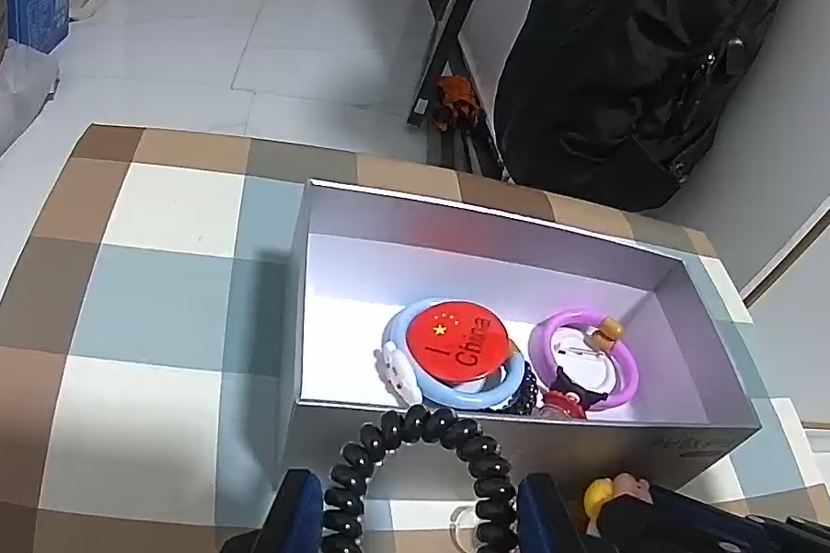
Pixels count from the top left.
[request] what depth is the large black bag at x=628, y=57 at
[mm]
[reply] Roughly 442 millimeters.
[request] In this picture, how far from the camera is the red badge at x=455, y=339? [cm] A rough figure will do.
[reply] 24 centimeters, roughly.
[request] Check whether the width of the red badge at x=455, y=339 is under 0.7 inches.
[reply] Nope.
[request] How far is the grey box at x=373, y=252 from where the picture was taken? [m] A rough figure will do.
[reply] 0.23 meters or so.
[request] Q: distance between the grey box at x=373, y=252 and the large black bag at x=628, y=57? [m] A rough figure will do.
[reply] approx 0.37 meters
